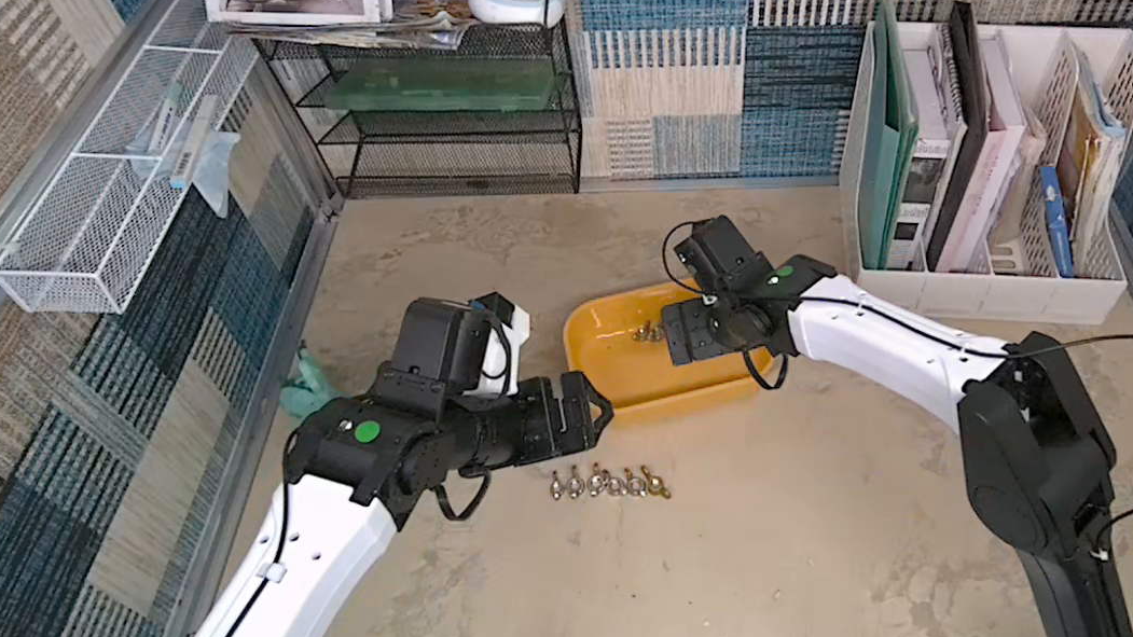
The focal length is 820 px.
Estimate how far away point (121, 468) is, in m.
0.82
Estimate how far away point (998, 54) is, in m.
1.00
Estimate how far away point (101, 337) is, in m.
0.80
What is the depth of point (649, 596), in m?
0.86
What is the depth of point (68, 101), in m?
0.76
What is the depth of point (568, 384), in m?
0.69
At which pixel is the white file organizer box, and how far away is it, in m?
(999, 163), 0.958 m
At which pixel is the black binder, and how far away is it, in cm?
(961, 16), 97.2 cm
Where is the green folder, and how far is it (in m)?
(890, 147), 0.856 m
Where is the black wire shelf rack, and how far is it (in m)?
(382, 100), 0.951 m
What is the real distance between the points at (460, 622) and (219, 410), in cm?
41.0
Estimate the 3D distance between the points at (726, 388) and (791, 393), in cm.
9.6
